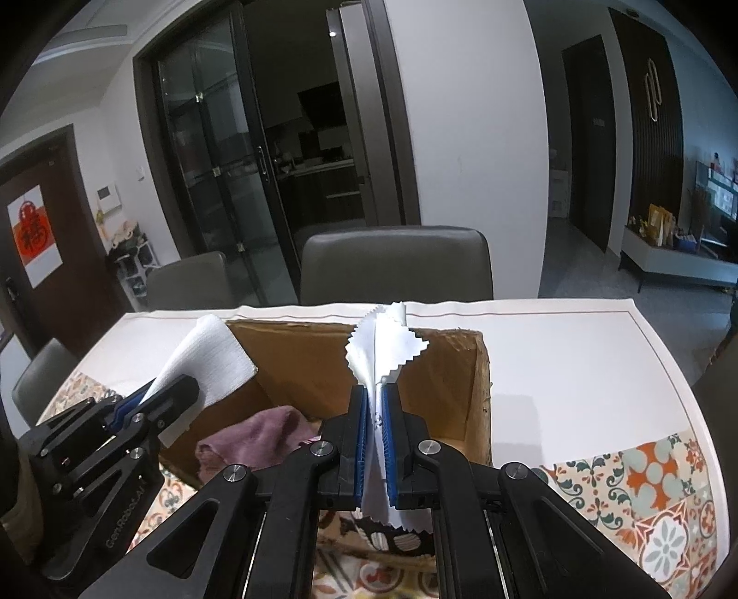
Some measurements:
### Quick one: depth of the cloth near <208, 360>? Give it in cm. A rough figure will do. Reply in plain English.
From the lens, the cloth near <208, 360> is about 15 cm away.

### Is the camera more than 10 cm away from the mauve towel near <258, 438>?
yes

### Along the viewing direction, how far away is pixel <447, 326>? Give it in cm. A rough figure will do. Reply in plain English.
The depth of pixel <447, 326> is 42 cm.

### What distance is pixel <274, 327> from the camera at? Give it in cm. A rough figure will do. Reply in plain English.
The camera is separated from pixel <274, 327> by 23 cm.

### What's the distance to pixel <169, 489> from the camera position? Give it in cm. A rough figure will do. Reply in plain English.
The depth of pixel <169, 489> is 24 cm.

### Going by depth from the camera, is pixel <567, 241> the nearer one relative to pixel <458, 196>?
no

### Tell me the distance from the viewpoint to pixel <439, 233>. Give it in cm. A rough figure will do. Reply in plain English.
Pixel <439, 233> sits 47 cm from the camera.

### Depth of pixel <456, 235> from the viewer? Give it in cm. A rough figure will do. Reply in plain English.
The camera sees pixel <456, 235> at a depth of 46 cm.

